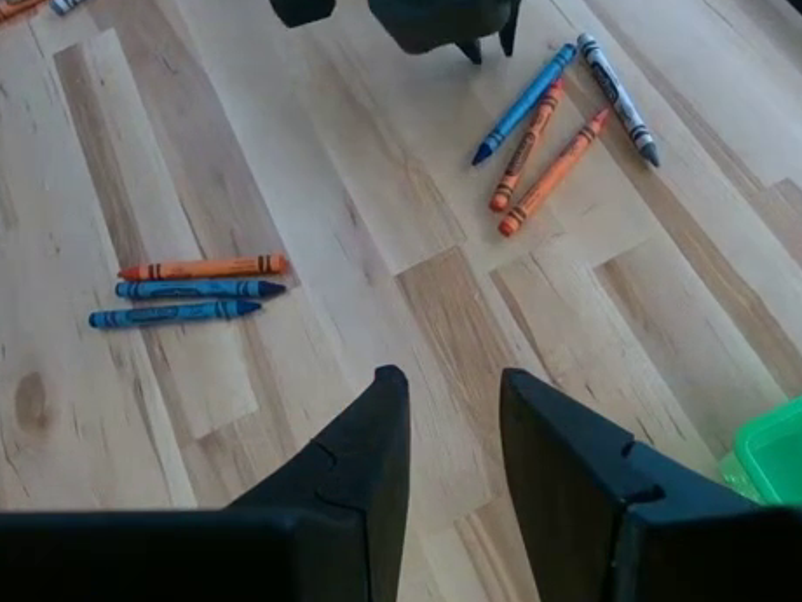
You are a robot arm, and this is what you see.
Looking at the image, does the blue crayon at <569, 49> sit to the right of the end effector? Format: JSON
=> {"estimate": true}
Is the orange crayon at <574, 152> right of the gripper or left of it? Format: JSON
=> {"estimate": "right"}
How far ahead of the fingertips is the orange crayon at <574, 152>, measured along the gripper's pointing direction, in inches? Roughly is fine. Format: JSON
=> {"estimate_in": 8}
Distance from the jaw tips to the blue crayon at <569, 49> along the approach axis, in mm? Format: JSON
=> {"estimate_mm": 254}
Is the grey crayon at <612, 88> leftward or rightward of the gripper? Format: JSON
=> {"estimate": "right"}
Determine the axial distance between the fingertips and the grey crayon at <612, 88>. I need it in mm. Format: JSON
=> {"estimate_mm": 232}
